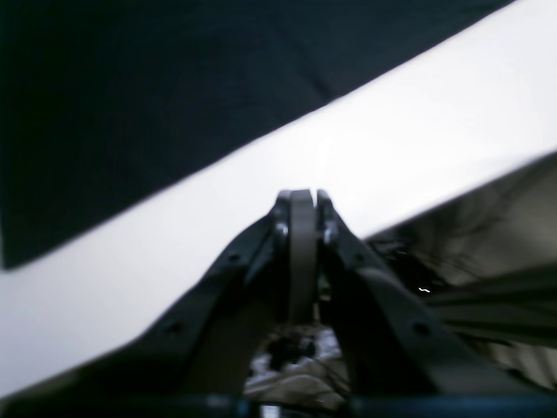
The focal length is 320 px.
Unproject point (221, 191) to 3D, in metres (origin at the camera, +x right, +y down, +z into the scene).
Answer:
(-0.033, -0.010, 0.187)

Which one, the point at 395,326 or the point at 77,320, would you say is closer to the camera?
the point at 395,326

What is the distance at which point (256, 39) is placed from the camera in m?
0.213

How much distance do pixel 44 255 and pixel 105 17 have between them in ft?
0.612

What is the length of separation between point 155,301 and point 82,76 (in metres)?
0.180

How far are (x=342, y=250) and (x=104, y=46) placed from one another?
10.09 inches

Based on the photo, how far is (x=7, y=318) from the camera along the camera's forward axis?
196mm

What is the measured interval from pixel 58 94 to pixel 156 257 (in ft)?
0.511

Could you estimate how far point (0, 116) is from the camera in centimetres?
24.9

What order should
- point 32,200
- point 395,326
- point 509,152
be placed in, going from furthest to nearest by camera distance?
point 32,200, point 509,152, point 395,326

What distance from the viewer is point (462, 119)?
0.167m

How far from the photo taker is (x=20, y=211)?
21.7 cm

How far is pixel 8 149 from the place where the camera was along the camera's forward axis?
0.237 m

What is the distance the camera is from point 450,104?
17.1cm

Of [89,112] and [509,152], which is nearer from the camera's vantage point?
[509,152]

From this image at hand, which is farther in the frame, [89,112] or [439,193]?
[89,112]

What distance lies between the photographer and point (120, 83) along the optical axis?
231 millimetres

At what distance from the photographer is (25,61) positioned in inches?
10.29

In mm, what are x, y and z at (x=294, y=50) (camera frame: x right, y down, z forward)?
(11, -102, 203)

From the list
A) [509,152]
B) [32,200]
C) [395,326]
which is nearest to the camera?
[395,326]

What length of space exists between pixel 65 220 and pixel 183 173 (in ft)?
0.270

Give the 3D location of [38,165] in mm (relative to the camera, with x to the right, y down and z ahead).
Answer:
(-164, -30, 226)

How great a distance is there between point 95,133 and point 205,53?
0.304ft
